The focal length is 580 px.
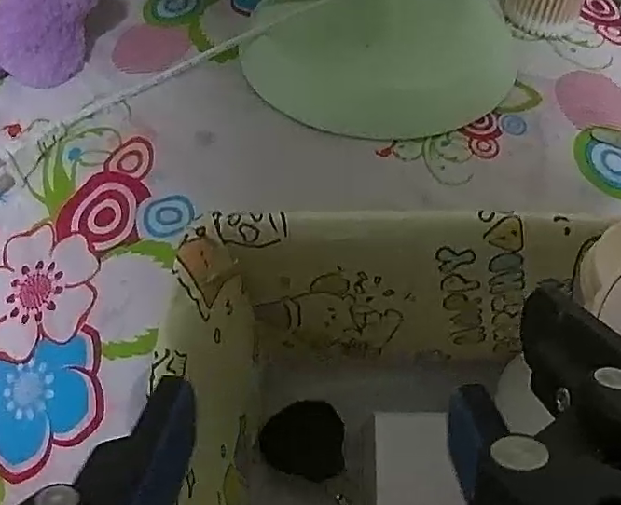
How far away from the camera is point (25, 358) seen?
240 mm

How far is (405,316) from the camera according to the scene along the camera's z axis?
183mm

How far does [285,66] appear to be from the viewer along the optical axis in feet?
1.040

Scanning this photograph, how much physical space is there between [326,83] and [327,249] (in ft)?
0.576

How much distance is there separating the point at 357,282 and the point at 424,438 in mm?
59

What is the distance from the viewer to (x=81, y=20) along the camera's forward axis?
1.093 ft

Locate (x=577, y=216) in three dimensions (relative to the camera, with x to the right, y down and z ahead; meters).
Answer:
(0.076, -0.010, 0.151)

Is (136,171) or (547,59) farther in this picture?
(547,59)

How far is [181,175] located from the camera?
294 millimetres

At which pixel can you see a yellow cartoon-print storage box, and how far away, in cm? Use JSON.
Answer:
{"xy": [216, 356], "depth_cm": 16.0}

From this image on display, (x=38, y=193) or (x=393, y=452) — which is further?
(x=38, y=193)

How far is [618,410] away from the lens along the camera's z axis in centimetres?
7.3

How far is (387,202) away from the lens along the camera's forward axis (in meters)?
0.277

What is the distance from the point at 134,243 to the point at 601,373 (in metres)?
0.233

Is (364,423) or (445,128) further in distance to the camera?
(445,128)

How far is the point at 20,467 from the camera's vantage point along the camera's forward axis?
21.3cm

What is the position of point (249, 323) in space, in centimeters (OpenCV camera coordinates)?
(-2.0, 2.3, 18.4)

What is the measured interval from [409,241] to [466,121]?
173mm
